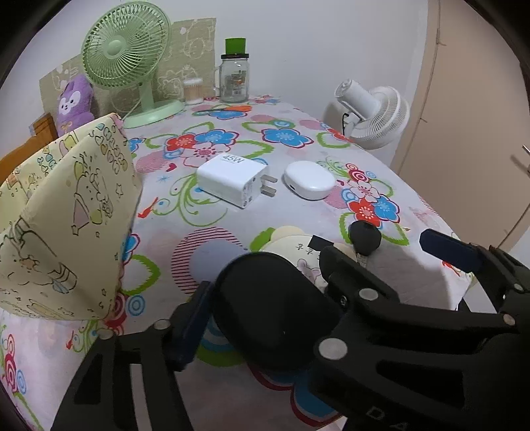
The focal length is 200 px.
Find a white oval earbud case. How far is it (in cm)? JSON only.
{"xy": [309, 180], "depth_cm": 18.9}
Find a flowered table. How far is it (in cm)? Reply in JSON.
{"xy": [185, 261], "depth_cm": 14.3}
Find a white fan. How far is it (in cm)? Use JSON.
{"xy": [374, 116], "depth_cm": 56.0}
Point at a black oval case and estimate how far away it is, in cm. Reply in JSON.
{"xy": [274, 308], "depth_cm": 9.7}
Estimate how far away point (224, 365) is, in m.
0.098
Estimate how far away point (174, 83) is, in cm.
43.9
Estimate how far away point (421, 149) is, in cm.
82.8
